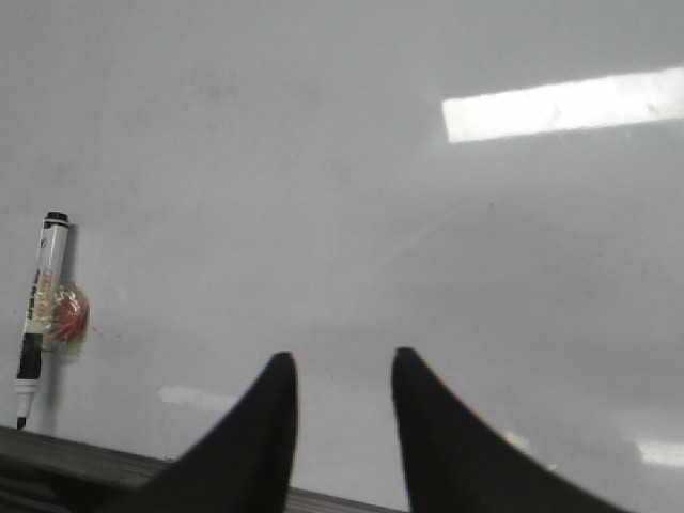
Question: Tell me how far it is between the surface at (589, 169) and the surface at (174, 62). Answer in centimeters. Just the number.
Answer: 27.6

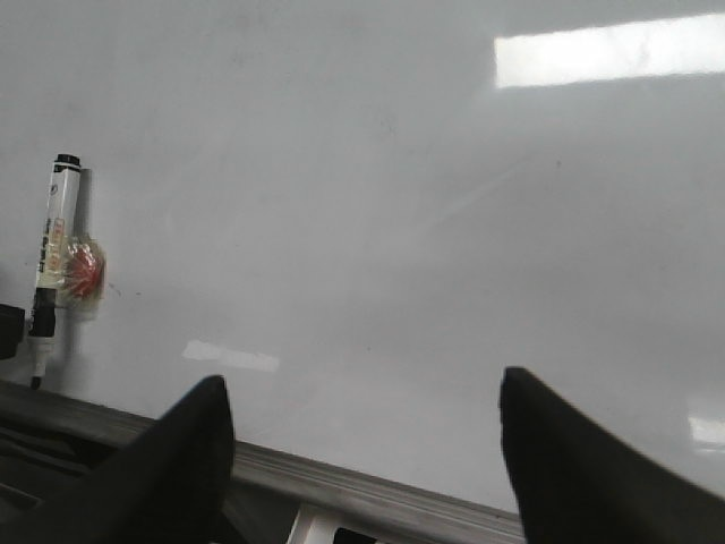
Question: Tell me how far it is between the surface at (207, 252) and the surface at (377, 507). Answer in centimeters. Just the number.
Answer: 16.3

